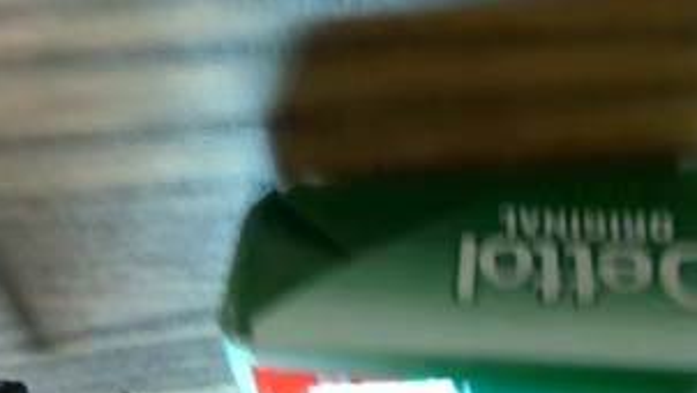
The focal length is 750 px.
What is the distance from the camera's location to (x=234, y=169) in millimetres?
78

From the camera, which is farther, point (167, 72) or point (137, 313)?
point (137, 313)

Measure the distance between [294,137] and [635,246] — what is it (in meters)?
0.034

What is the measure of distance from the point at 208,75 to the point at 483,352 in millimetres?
35

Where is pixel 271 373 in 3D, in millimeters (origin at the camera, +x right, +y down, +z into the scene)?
(-7, 15, 66)

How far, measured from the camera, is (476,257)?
2.58 inches

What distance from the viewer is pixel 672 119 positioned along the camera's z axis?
68 millimetres

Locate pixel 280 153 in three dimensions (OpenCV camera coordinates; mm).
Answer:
(-7, -4, 76)

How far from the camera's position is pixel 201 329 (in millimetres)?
98

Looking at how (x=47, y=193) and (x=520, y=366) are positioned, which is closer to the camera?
(x=520, y=366)

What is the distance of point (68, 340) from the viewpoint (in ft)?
0.336

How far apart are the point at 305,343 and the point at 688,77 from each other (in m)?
0.041

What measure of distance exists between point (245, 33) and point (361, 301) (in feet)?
0.085

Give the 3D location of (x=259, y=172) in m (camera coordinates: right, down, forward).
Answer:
(-0.009, -0.003, 0.078)

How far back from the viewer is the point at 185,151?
0.077 meters

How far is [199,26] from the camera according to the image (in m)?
0.067

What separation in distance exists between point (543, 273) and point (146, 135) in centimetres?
4.1

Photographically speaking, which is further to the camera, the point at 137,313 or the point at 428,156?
the point at 137,313

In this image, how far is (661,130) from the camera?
0.226 ft

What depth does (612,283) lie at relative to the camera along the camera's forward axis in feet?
0.203
